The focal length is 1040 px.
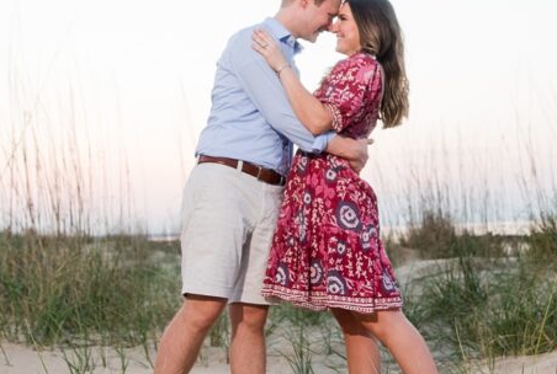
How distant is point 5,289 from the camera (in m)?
6.59

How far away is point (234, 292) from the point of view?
3.63 meters

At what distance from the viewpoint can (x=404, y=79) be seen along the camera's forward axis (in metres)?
3.68

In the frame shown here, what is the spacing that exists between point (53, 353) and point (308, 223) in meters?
2.88

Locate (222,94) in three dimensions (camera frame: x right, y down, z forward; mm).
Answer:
(-193, -324, 3624)

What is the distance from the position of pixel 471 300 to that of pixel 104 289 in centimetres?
228

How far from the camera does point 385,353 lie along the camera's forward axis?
5.96m

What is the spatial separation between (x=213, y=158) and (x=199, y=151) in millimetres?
85

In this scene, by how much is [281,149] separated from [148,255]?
614cm

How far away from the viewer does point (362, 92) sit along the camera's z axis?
11.4 ft

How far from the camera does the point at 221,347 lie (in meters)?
6.23

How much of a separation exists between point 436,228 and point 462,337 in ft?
9.87

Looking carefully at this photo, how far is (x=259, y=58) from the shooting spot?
3.49 meters

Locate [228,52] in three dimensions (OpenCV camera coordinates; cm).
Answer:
(-17, -47, 359)

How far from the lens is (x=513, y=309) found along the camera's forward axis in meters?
5.41

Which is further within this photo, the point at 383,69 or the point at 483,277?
the point at 483,277

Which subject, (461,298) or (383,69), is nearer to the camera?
(383,69)

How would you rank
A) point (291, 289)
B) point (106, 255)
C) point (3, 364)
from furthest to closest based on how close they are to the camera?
1. point (106, 255)
2. point (3, 364)
3. point (291, 289)

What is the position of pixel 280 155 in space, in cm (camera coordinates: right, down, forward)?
(1, -11, 367)

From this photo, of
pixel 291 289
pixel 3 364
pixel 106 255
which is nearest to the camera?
pixel 291 289

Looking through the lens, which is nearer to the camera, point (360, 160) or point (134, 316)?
point (360, 160)

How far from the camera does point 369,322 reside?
3545mm

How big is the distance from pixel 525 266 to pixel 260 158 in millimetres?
3392
